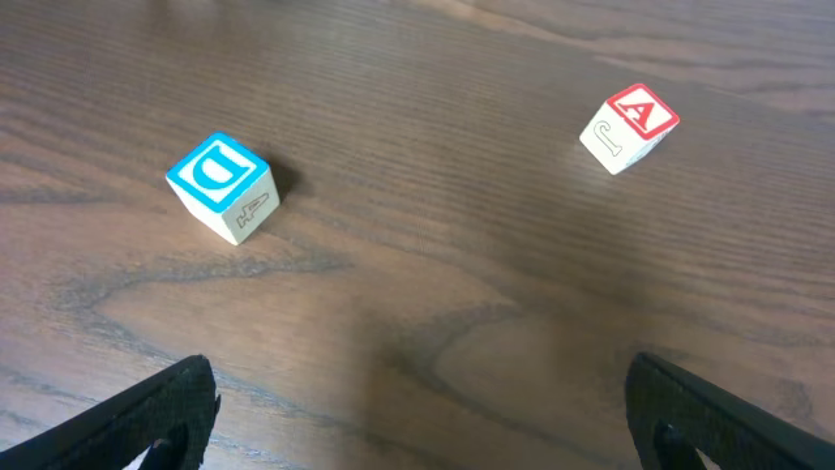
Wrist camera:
| the block at pixel (222, 182) alignment move from the gripper's centerline | 3.0 in to the left, 0.8 in up |
| axial distance tip to the block at pixel (222, 182) | 3.4 in |
